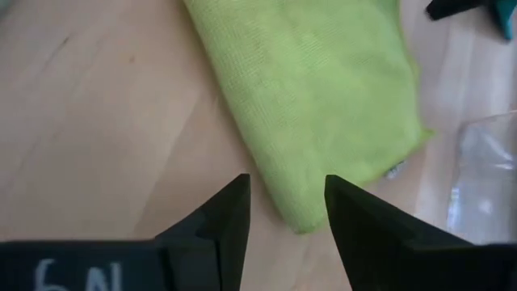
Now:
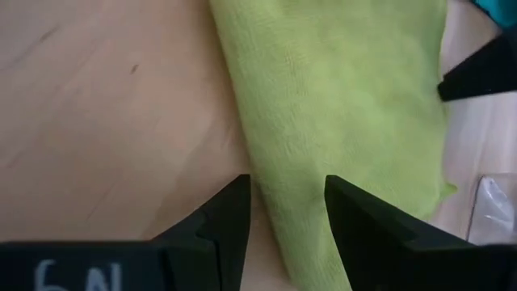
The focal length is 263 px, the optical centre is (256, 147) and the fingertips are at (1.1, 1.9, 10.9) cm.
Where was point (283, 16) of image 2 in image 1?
[245, 1]
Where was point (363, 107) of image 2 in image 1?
[333, 75]
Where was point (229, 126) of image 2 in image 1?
[213, 97]
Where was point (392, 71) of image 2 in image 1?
[353, 34]
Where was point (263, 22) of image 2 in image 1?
[228, 8]
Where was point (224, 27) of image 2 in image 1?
[199, 21]
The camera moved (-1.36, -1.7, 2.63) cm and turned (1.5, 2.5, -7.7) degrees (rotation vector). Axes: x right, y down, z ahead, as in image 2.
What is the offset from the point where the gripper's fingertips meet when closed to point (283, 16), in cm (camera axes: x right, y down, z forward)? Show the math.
In image 1: (245, 1)
Lens distortion: small
Without the rotation = (245, 1) rotated by (-1.5, -2.5, 7.7) degrees = (253, 9)
Parallax in x = 253 − 283 = -30 px
Pixels from centre = 253 − 256 = -3 px
Depth = (focal length × move right − pixels from centre × move ahead) / parallax = (263 × (-1.36) − (-3) × 2.63) / (-30) = (-357.68 − (-7.89)) / (-30) = -349.79 / (-30) = 11.7 cm
Right of the camera = (x − centre x) × depth / focal length = (283 − 256) × 11.7 / 263 = 1.2 cm
Down from the camera = (y − centre y) × depth / focal length = (16 − 147) × 11.7 / 263 = -5.8 cm
Offset = (right, down, depth) − fingertips = (1.2, -5.8, 11.7) − (1.1, 1.9, 10.9) = (0.1, -7.7, 0.8) cm
Would the fingertips close on that exact spot? no
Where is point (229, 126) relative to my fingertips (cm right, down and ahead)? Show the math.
In image 1: (213, 97)
Lens distortion: small
Without the rotation = (213, 97) rotated by (-1.5, -2.5, 7.7) degrees = (208, 98)
Parallax in y = 98 − 126 = -28 px
Pixels from centre = 98 − 147 = -49 px
Depth = (focal length × move down − pixels from centre × move ahead) / parallax = (263 × (-1.7) − (-49) × 2.63) / (-28) = (-447.1 − (-128.87)) / (-28) = -318.23 / (-28) = 11.4 cm
Right of the camera = (x − centre x) × depth / focal length = (229 − 256) × 11.4 / 263 = -1.2 cm
Down from the camera = (y − centre y) × depth / focal length = (126 − 147) × 11.4 / 263 = -0.9 cm
Offset = (right, down, depth) − fingertips = (-1.2, -0.9, 11.4) − (1.1, 1.9, 10.9) = (-2.3, -2.8, 0.5) cm
Would the fingertips close on that exact spot? no
